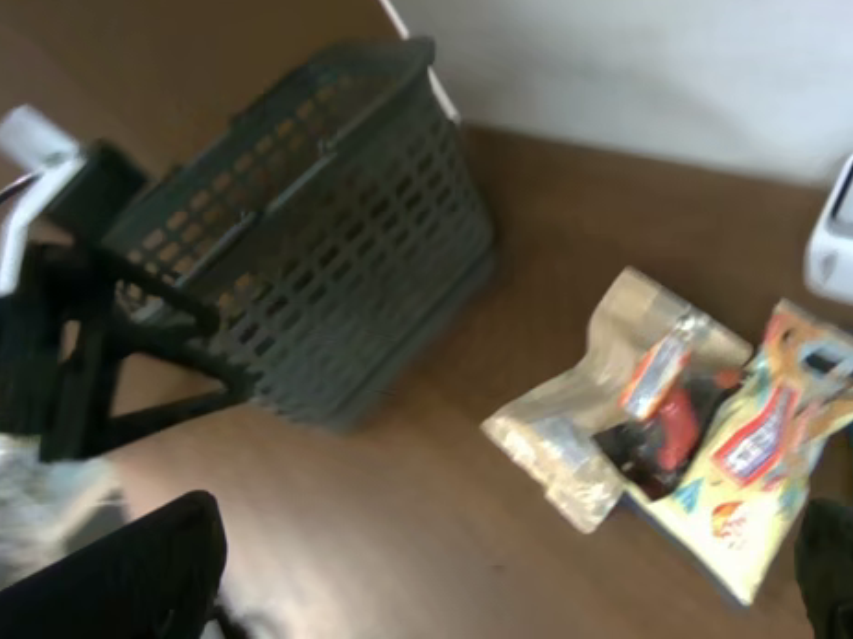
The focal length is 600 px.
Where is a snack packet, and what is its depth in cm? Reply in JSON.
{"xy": [822, 378], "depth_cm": 43.1}
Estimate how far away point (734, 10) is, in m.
0.57
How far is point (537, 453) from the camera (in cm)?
54.6
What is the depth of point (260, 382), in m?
0.61
